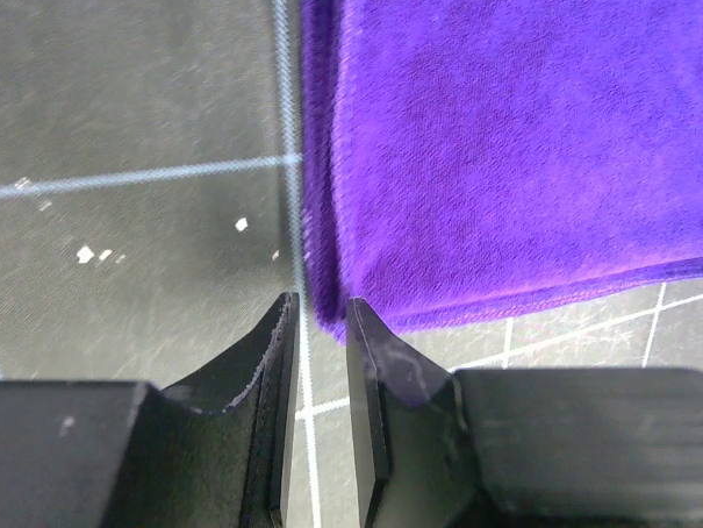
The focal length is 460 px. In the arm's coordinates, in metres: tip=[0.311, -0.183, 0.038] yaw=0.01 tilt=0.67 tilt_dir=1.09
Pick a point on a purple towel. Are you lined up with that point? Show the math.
Purple towel: pixel (506, 118)
Spot straight below the gripper: (298, 280)
Gap right in the image: about 0.084 m
Gap up in the image: about 0.059 m
Image right, in the arm's axes = (cos(yaw), sin(yaw)) = (cos(0.01), sin(0.01)) = (1.000, 0.010)
Image up, in the arm's axes = (-sin(yaw), cos(yaw)) = (-0.010, 1.000)
Move = gap right * image right + gap up * image up = 0.084 * (1.000, 0.010) + 0.059 * (-0.010, 1.000) = (0.083, 0.060) m
Target = tip + move = (0.311, -0.183) + (0.083, 0.060) = (0.394, -0.123) m
Distance to move = sqrt(0.083^2 + 0.060^2) = 0.102 m
Lined up (within 0.02 m)? 0.102 >= 0.02, so no
